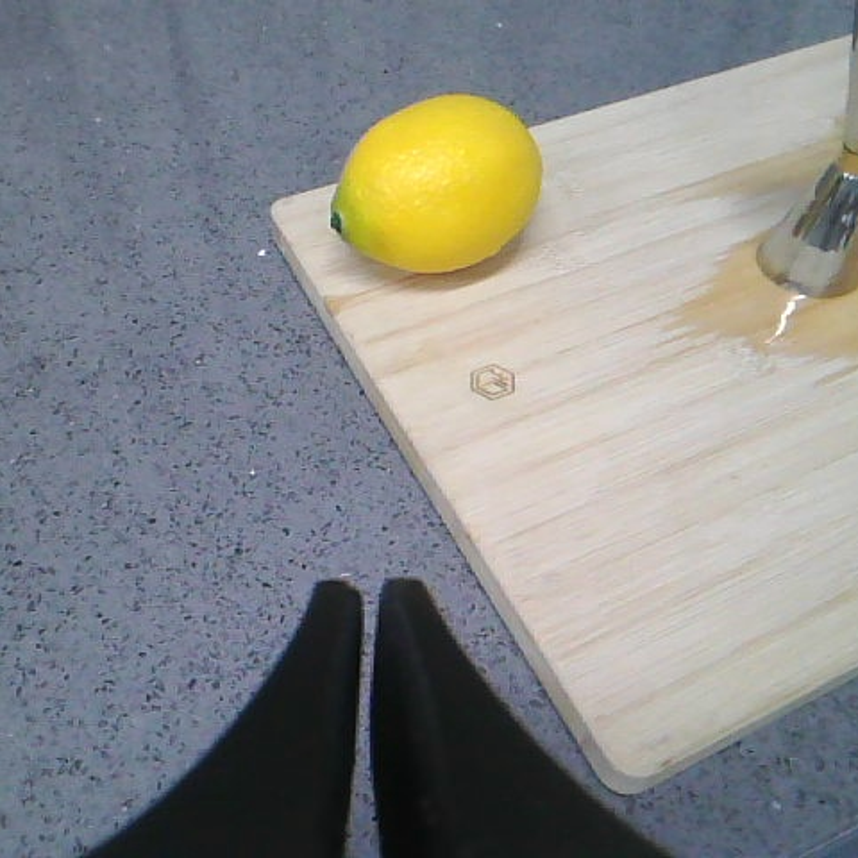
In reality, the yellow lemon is 7.3 centimeters wide.
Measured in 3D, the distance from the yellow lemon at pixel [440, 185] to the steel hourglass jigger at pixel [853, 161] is 15.3 centimeters.
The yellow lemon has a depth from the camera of 31.8 centimeters.
